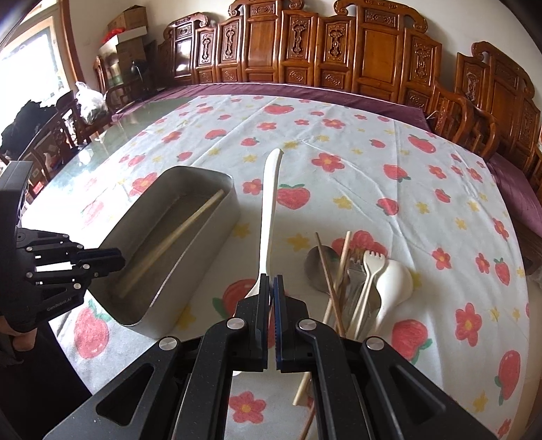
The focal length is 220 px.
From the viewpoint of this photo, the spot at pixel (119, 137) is 57 cm away.
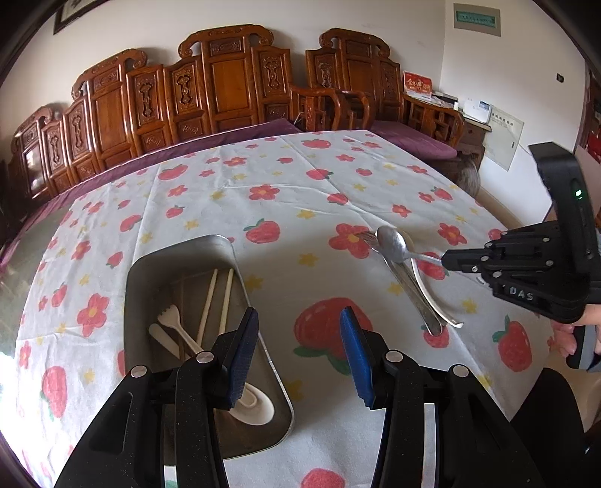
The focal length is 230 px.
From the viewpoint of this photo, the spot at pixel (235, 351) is 8 cm away.
